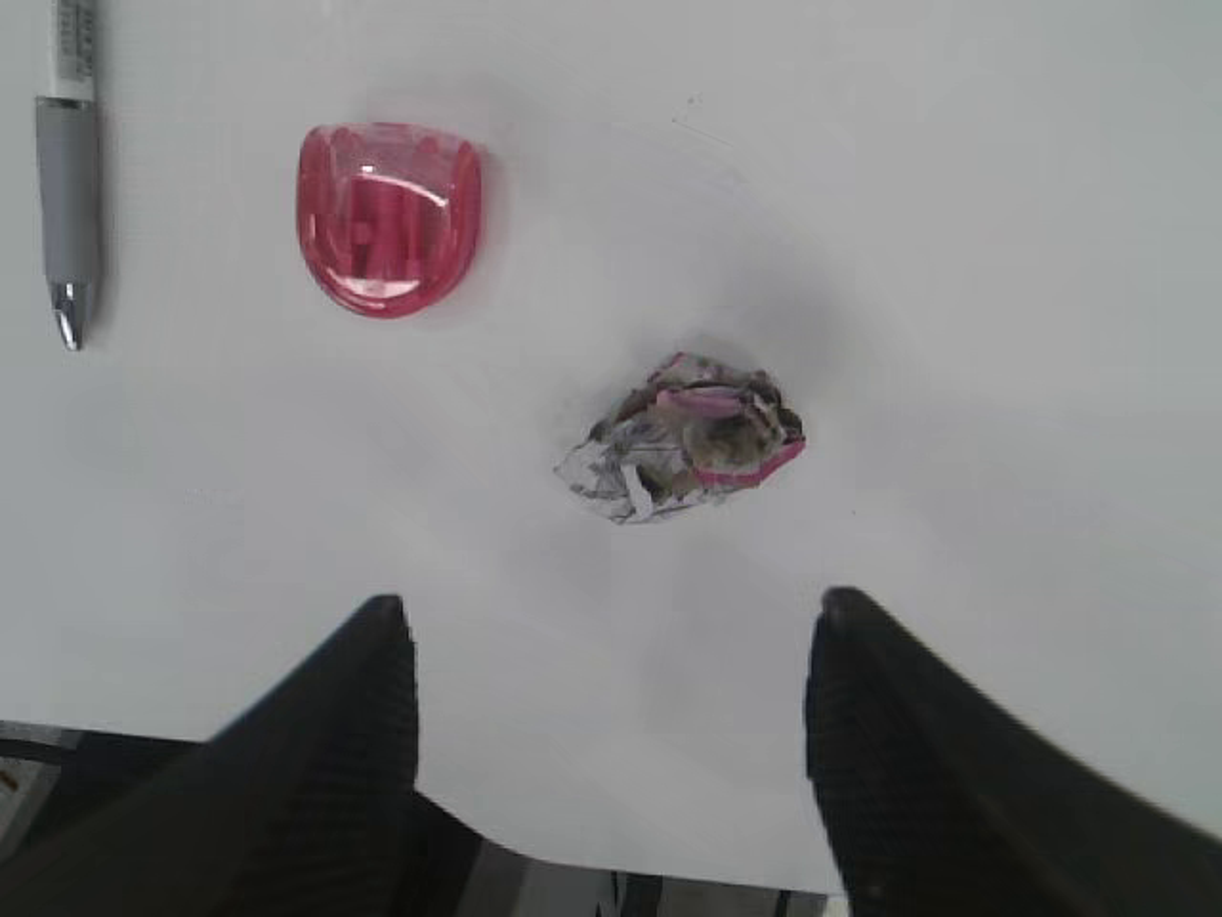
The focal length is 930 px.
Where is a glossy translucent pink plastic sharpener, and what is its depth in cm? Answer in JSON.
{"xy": [386, 214], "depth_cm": 19.7}
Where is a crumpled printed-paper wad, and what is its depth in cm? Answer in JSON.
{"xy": [682, 436], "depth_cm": 19.8}
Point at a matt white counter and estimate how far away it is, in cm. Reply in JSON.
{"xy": [993, 230], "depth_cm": 20.5}
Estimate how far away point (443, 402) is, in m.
0.22
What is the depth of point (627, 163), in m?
0.21
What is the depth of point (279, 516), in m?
0.23
